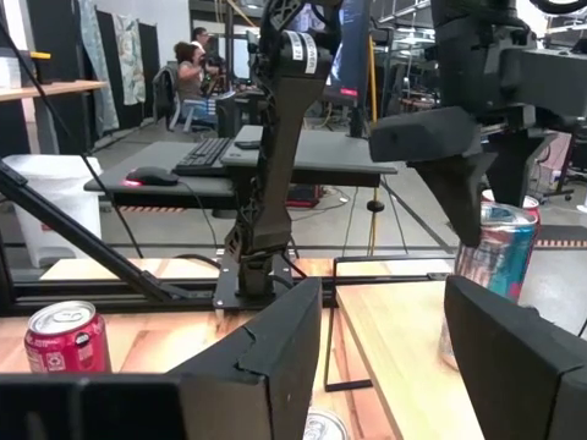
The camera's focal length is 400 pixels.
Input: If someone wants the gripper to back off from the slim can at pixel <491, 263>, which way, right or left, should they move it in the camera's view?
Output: left
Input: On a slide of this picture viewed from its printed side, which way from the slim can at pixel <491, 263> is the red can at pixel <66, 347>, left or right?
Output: left
